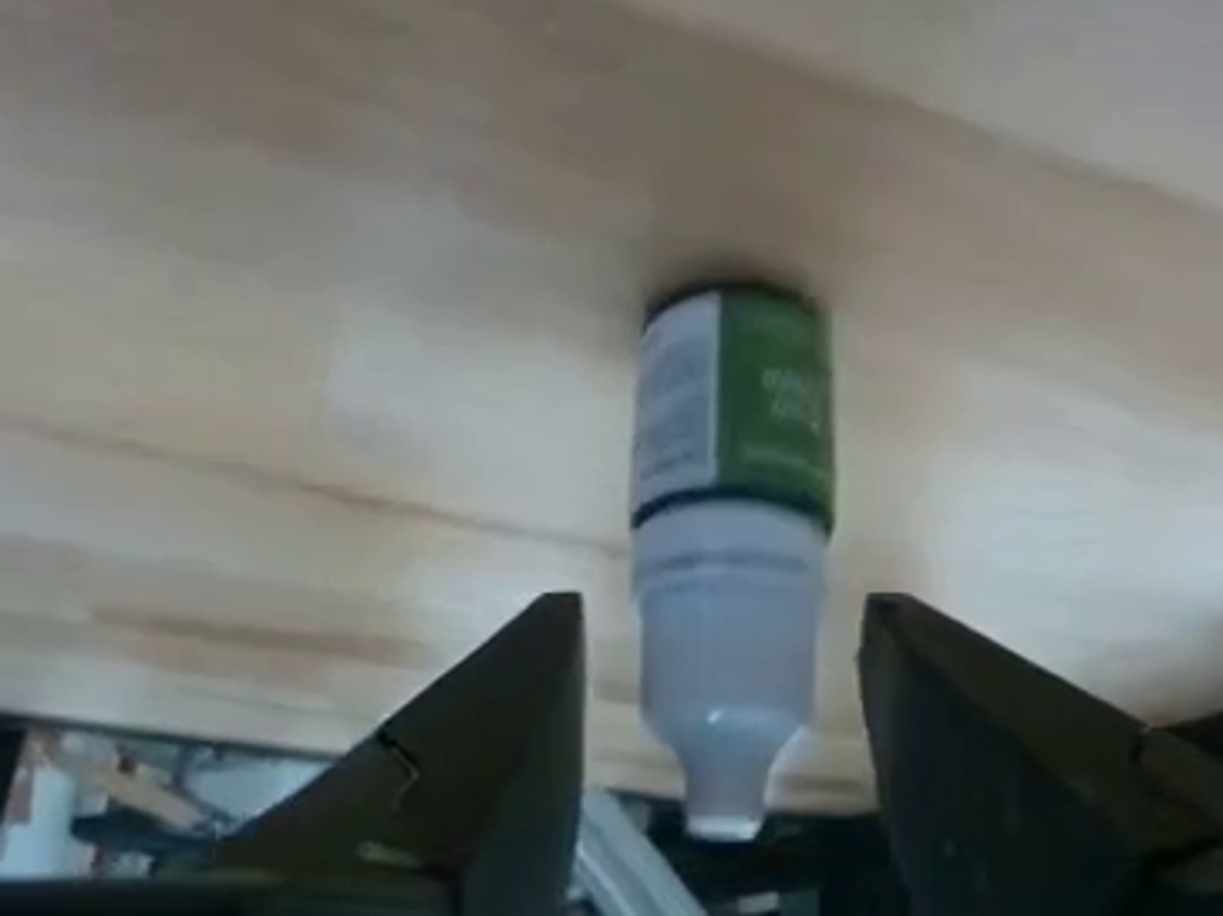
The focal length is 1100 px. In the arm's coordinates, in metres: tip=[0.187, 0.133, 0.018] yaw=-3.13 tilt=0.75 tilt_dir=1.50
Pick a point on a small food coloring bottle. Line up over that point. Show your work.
Small food coloring bottle: pixel (729, 442)
Spot straight below the gripper: (755, 396)
Gap right in the picture: about -0.004 m
Gap up in the picture: about 0.022 m (measured parallel to the ground, though from here the point appears below the landing spot)
Picture right, in the arm's axes = (cos(yaw), sin(yaw)) = (cos(-3.13), sin(-3.13)) = (-1.000, -0.012)
Picture up, in the arm's axes = (-sin(yaw), cos(yaw)) = (0.012, -1.000)
Move = gap right * picture right + gap up * picture up = -0.004 * (-1.000, -0.012) + 0.022 * (0.012, -1.000) = (0.004, -0.022) m
Target = tip + move = (0.187, 0.133) + (0.004, -0.022) = (0.191, 0.111) m
Distance to move = sqrt(0.004^2 + (-0.022)^2) = 0.022 m
Already lined up (within 0.02 m)? 0.022 >= 0.02, so no
